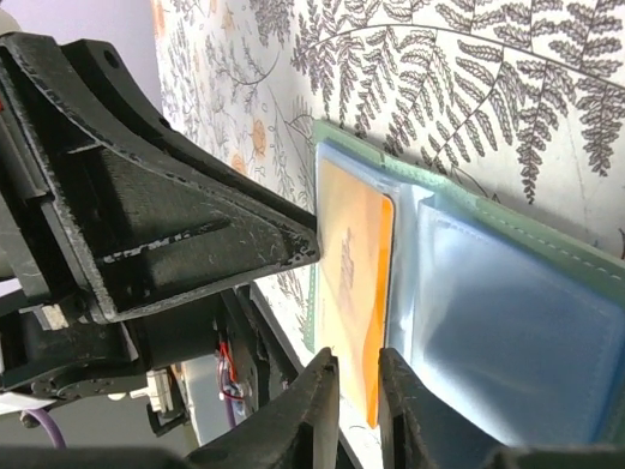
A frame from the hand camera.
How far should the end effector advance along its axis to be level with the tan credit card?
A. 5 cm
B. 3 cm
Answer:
A. 5 cm
